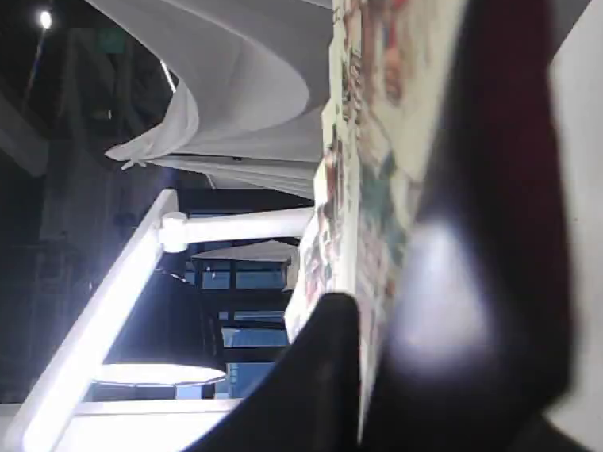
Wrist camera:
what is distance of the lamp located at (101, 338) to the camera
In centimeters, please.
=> approximately 49.6 cm
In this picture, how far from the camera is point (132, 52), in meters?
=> approximately 5.537 m
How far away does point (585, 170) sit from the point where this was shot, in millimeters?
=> approximately 458 mm
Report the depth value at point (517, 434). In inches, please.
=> approximately 2.8 in
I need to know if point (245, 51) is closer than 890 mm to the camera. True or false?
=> false
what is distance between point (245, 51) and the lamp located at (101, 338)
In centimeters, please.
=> approximately 166.3 cm
